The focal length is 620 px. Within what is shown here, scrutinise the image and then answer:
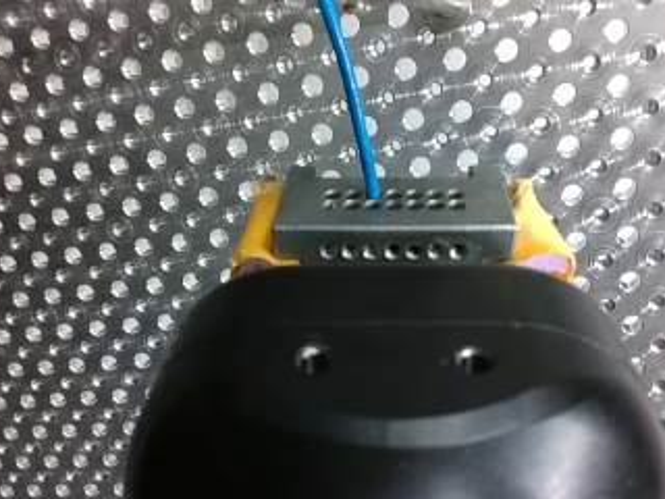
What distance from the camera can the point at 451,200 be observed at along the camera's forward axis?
0.14 meters

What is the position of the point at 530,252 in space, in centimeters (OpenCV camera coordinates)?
(4.4, 0.1, 13.6)

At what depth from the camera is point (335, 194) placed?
151 mm

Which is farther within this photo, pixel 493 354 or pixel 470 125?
pixel 470 125

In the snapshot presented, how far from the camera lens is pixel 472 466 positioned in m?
0.08

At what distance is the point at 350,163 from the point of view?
0.886 ft

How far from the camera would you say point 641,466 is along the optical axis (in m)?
0.08

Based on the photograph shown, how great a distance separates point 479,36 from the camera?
0.24m

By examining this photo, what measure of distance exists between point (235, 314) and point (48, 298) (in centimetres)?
27.4

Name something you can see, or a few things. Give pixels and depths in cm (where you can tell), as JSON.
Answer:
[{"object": "grey connector", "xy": [391, 213], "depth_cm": 14.1}, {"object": "perforated table", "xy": [90, 156], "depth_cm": 30.2}, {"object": "blue cable", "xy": [350, 84]}]

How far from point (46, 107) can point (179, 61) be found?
0.238 feet

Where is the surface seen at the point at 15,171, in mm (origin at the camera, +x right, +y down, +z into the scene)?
(-154, -38, 315)

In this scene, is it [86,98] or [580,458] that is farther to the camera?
[86,98]

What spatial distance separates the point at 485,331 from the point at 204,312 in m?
0.04

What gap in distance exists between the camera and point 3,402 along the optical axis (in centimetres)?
37.1

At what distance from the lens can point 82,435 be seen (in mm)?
361

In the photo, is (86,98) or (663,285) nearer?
(663,285)

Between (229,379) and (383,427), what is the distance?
2.3 cm
